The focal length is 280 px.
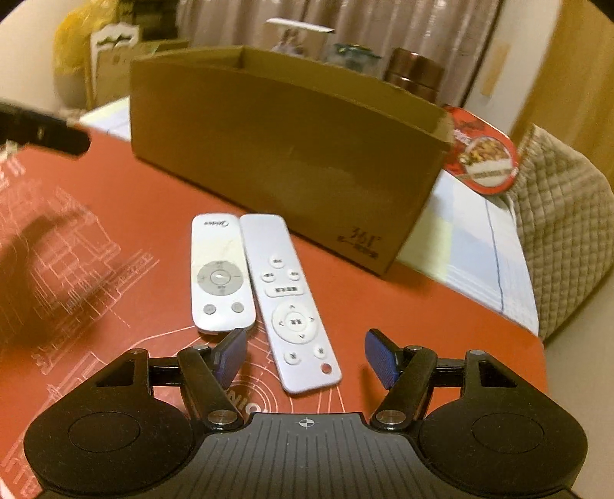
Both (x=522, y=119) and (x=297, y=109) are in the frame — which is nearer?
(x=297, y=109)

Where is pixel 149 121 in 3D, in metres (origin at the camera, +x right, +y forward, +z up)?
(-0.175, 0.255, 0.160)

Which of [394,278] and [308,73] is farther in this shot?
[308,73]

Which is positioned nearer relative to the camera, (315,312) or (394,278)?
(315,312)

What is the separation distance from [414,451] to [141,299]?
0.19m

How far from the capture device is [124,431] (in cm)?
4.5

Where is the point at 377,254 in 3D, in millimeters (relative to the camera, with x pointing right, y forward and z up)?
(60, 237, 9)

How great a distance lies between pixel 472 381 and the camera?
0.215 ft

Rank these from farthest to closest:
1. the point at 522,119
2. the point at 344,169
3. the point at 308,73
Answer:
the point at 522,119 > the point at 308,73 > the point at 344,169

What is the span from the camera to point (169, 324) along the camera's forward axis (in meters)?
0.17

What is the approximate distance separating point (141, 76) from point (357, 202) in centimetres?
26.5

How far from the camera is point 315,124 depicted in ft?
0.62

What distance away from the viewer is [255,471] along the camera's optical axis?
41mm

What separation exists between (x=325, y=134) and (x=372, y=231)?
0.08 meters

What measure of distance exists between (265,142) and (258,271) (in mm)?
104

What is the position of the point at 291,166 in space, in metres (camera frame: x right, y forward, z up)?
(-0.012, 0.220, 0.080)

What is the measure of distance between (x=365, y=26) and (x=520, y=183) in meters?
1.16

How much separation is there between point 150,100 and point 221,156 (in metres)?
0.12

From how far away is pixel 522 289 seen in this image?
29.3 centimetres

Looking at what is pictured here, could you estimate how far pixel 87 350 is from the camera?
0.14 m

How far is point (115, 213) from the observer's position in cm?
23.1

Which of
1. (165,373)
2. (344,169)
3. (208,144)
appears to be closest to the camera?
(165,373)

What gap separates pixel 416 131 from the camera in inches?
6.35
